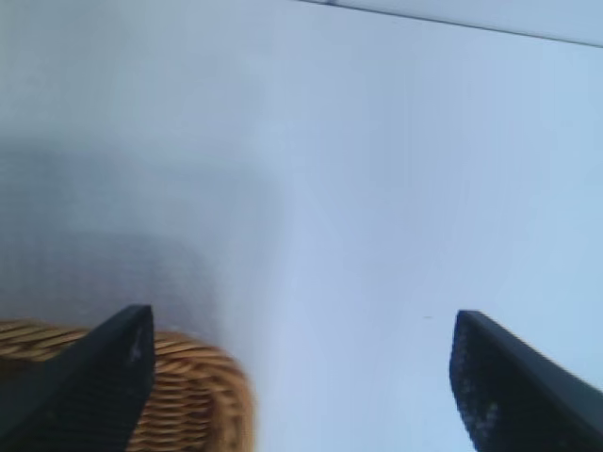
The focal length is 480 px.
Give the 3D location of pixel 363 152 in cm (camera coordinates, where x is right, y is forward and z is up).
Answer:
(3.9, 32.2, 4.2)

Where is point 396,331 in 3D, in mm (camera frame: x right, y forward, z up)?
(60, 316, -76)

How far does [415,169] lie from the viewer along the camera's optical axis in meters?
0.324

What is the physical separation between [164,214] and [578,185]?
27.7cm

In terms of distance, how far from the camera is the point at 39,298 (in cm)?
30.3

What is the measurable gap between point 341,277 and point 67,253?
0.174 meters

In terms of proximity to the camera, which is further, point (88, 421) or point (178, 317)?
point (178, 317)

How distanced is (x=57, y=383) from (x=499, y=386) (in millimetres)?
82

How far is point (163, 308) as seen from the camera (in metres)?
0.307

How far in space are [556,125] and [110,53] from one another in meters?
0.301

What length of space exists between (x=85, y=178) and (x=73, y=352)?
0.791 ft

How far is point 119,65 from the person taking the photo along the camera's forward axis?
31.5cm

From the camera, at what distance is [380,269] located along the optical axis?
31.7 centimetres

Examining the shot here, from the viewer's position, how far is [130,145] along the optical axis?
31.1 cm

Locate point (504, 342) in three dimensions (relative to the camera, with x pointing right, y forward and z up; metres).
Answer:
(0.041, 0.101, -0.026)

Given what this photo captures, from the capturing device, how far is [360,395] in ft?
1.024

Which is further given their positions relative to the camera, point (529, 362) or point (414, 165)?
point (414, 165)

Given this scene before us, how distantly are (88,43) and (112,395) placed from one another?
0.281m

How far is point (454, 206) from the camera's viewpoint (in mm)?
324

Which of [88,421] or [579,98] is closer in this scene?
[88,421]

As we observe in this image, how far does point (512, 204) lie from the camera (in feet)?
1.074
